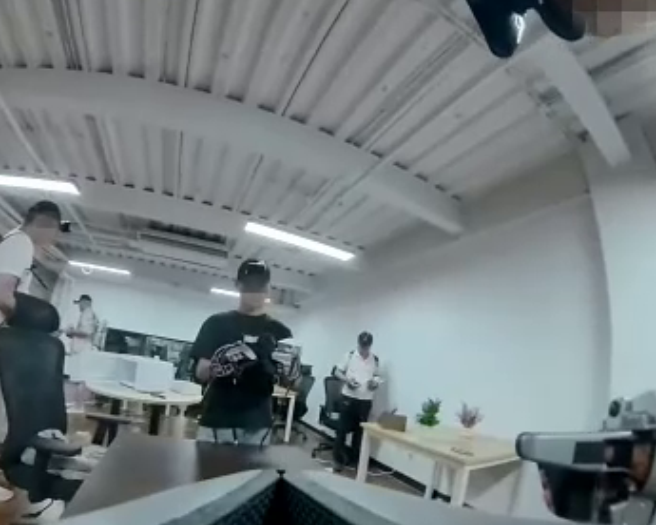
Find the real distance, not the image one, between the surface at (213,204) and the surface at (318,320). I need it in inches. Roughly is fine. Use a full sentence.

A straight line from the surface at (213,204) to the surface at (318,320) would be 115 inches long.

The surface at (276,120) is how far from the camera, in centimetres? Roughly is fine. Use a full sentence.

The surface at (276,120) lies at roughly 219 centimetres from the camera.

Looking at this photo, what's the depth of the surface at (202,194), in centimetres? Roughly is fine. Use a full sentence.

The surface at (202,194) lies at roughly 334 centimetres from the camera.

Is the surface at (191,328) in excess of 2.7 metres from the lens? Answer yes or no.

Yes.

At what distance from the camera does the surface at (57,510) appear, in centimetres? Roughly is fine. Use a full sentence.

Relative to the camera, the surface at (57,510) sits at a depth of 52 centimetres.

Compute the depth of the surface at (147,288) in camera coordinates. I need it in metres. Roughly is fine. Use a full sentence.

In this image, the depth of the surface at (147,288) is roughly 4.79 metres.

